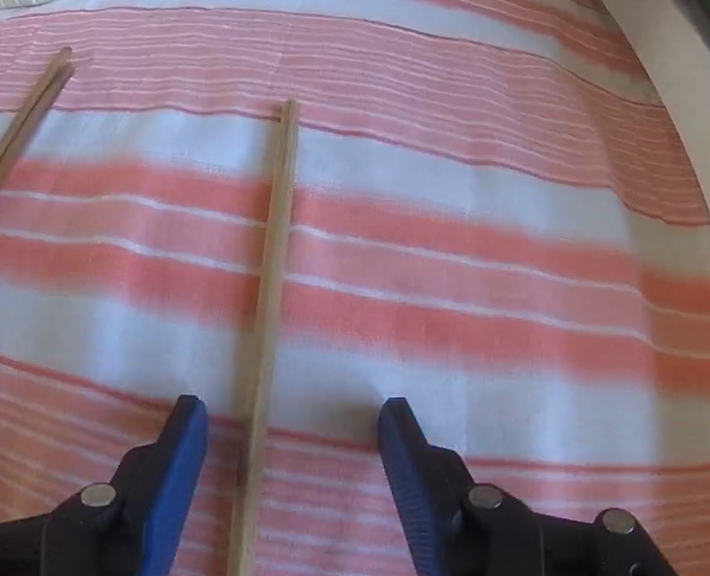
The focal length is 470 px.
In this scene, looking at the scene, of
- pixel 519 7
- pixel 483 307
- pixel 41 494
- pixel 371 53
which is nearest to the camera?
pixel 41 494

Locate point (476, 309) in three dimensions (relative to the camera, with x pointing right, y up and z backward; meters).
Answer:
(0.038, -0.007, -0.141)

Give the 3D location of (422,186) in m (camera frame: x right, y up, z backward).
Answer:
(0.024, 0.035, -0.159)

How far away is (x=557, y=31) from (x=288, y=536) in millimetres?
281

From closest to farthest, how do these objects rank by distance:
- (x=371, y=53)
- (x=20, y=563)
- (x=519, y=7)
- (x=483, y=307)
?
1. (x=20, y=563)
2. (x=483, y=307)
3. (x=371, y=53)
4. (x=519, y=7)

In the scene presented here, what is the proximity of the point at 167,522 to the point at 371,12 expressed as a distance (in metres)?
0.228

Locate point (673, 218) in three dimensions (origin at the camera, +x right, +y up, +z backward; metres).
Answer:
(0.147, 0.030, -0.174)

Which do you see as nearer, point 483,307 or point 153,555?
point 153,555

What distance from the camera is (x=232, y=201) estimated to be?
0.483 feet

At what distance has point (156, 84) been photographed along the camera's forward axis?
0.168 meters

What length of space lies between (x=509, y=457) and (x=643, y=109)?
0.203 metres

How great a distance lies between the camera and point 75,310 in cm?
12.4

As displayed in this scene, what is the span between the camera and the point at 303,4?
201 millimetres

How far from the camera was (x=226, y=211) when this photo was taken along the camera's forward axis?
145 mm

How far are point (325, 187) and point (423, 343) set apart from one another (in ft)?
0.201

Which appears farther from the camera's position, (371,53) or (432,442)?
(371,53)

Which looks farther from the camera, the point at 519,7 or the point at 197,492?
the point at 519,7

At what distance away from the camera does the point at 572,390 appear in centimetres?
13.2

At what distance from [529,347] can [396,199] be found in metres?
0.065

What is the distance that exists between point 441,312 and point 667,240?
0.118 meters

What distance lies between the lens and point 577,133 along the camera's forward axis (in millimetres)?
184

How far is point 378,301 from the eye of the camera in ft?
0.456

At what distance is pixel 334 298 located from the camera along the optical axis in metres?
0.138
